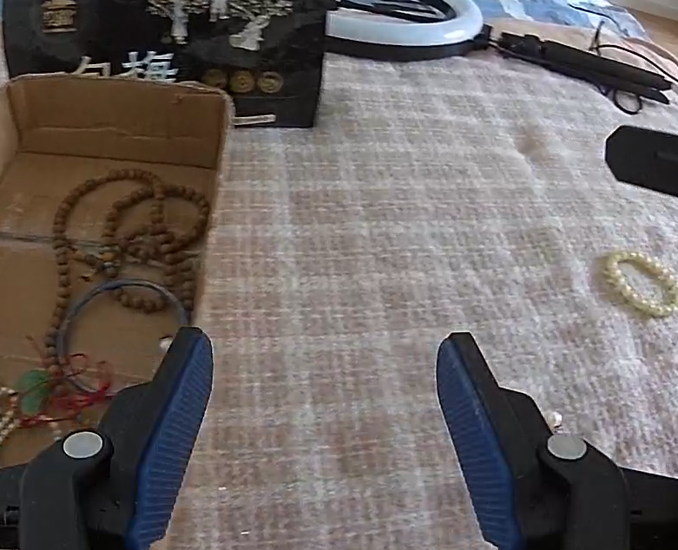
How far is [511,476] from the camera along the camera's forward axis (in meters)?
0.075

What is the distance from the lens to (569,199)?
1.258 feet

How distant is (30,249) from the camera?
28.2 cm

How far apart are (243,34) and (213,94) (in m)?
0.064

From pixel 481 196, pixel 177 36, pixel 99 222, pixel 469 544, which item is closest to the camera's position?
pixel 469 544

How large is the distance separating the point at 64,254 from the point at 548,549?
287 millimetres

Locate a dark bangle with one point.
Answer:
(120, 311)

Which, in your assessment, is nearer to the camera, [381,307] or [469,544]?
[469,544]

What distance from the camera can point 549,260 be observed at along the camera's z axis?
341 millimetres

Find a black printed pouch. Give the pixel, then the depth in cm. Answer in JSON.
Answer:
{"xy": [167, 29], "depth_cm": 32.6}

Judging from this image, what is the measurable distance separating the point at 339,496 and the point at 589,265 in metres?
0.229

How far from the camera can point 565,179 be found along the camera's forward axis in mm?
400

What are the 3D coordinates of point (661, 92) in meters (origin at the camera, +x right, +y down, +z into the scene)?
(0.372, -0.195, 0.505)

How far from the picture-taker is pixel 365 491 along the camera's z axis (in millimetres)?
236

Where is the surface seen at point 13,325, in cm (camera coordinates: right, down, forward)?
(-17.5, 3.3, 25.2)

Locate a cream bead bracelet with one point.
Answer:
(645, 282)

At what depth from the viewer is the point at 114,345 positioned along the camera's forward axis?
25.8cm

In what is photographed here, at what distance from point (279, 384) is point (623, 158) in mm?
189

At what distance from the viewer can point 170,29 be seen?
32.7 centimetres

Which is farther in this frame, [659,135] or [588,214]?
[588,214]
